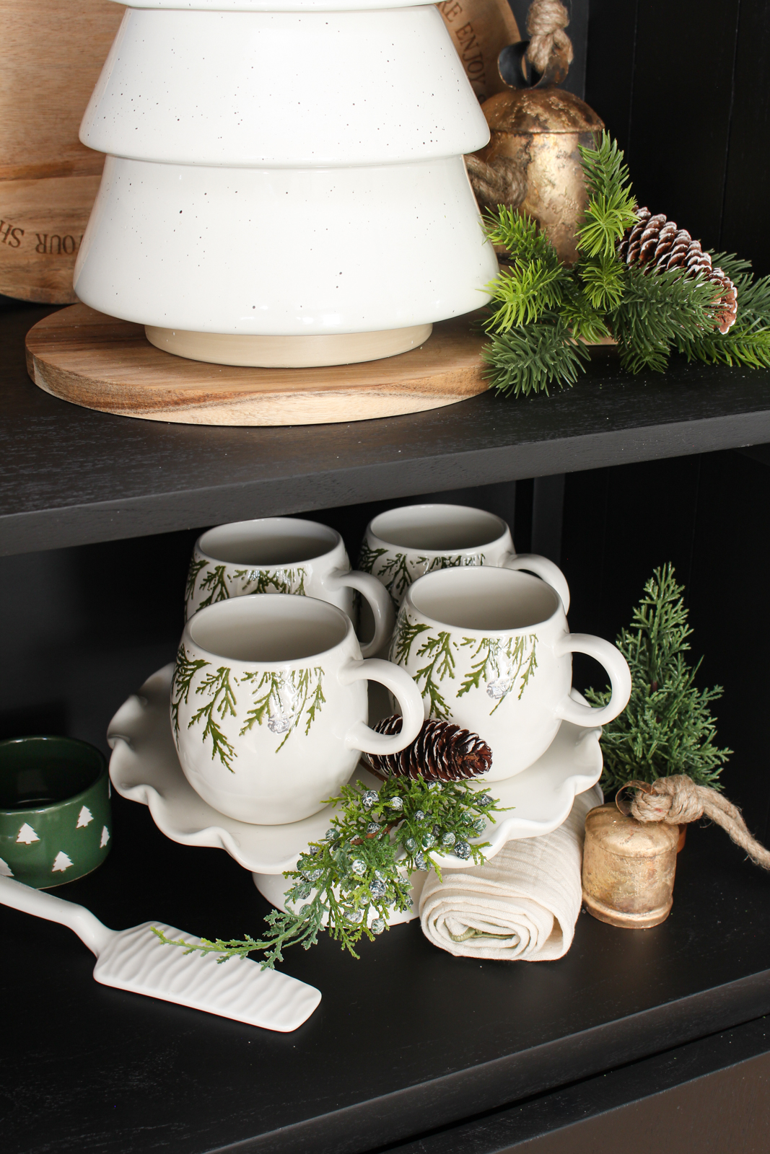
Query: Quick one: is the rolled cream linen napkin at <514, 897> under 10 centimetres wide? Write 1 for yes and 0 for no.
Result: 1
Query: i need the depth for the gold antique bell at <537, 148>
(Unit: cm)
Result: 89.5
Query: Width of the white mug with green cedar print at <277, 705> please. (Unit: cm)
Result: 12.5
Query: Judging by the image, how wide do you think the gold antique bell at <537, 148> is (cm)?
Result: 7.6
